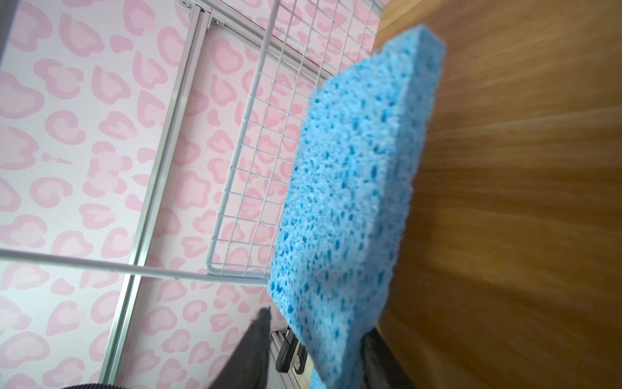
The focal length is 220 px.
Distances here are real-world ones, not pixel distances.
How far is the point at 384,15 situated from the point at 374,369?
18.4 centimetres

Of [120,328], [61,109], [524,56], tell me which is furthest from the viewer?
[120,328]

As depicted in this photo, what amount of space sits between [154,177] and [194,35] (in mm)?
293

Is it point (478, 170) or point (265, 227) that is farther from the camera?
point (265, 227)

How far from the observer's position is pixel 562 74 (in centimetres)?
6.4

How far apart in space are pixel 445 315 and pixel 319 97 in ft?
0.353

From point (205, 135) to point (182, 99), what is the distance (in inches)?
3.32

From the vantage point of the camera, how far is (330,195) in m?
0.093

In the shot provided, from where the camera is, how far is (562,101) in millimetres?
63

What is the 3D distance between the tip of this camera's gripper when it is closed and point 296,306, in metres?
0.008

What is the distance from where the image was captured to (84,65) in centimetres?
41.2

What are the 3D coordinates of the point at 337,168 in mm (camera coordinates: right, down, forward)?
(12, -11, 93)

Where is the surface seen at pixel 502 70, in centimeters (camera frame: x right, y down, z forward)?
(6.9, -4.2, 7.8)

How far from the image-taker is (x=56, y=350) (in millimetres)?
454

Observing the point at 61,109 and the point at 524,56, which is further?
the point at 61,109

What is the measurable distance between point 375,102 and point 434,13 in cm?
7.3

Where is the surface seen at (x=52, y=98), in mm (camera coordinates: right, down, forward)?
(-472, -167, 400)

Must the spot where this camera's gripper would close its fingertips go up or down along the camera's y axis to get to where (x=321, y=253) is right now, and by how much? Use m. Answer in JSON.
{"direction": "up", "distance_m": 0.028}

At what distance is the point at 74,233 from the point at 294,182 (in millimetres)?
572

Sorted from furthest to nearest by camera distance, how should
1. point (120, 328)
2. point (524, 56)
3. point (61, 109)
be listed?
1. point (120, 328)
2. point (61, 109)
3. point (524, 56)

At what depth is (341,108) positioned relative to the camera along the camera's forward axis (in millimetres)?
98

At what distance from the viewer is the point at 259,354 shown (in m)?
0.074

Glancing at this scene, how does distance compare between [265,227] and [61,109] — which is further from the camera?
[265,227]

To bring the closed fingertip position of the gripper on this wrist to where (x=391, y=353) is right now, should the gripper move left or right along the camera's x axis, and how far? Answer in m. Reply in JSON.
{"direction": "right", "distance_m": 0.025}

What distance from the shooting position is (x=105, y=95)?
17.02 inches

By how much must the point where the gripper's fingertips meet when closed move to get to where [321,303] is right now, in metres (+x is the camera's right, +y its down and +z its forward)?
(0.005, -0.011, -0.011)

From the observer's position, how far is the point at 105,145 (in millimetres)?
444
